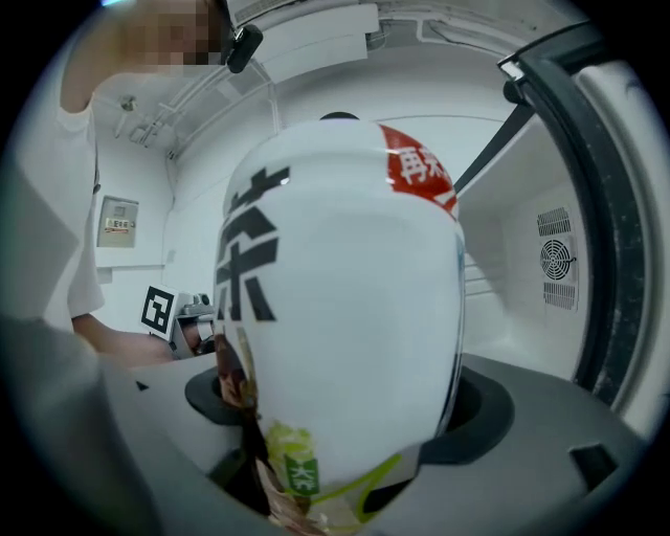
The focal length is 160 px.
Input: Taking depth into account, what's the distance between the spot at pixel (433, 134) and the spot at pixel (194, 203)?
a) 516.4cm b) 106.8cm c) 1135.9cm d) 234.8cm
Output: d) 234.8cm
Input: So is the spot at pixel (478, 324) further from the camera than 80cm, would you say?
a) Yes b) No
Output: b) No
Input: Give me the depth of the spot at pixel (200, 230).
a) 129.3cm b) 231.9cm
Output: a) 129.3cm
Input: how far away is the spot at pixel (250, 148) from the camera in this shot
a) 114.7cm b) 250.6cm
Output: a) 114.7cm
